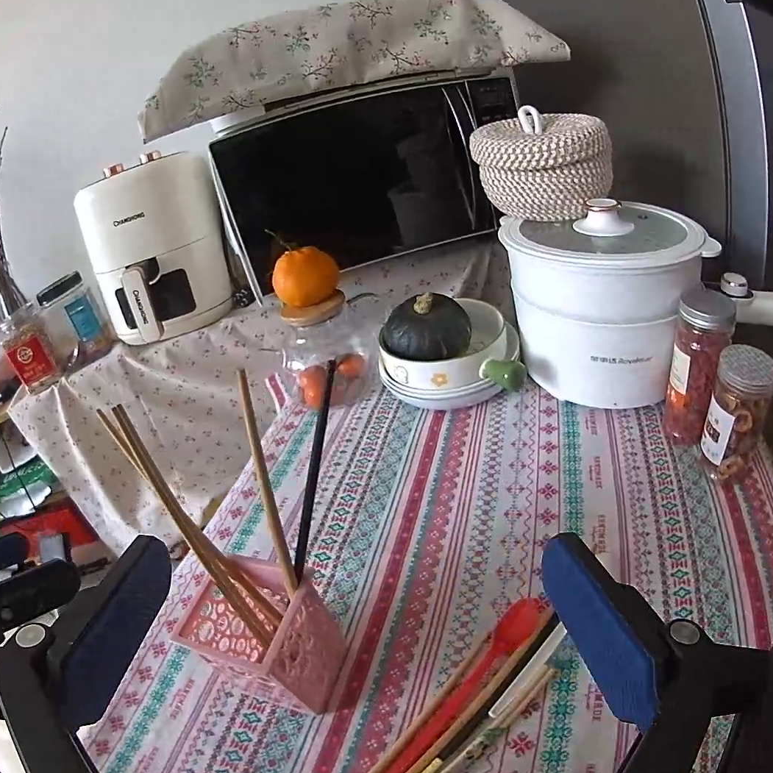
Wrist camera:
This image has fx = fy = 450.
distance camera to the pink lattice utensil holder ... 22.8 centimetres
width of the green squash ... 10.1 centimetres
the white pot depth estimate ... 35.6 centimetres
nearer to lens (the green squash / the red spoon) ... the red spoon
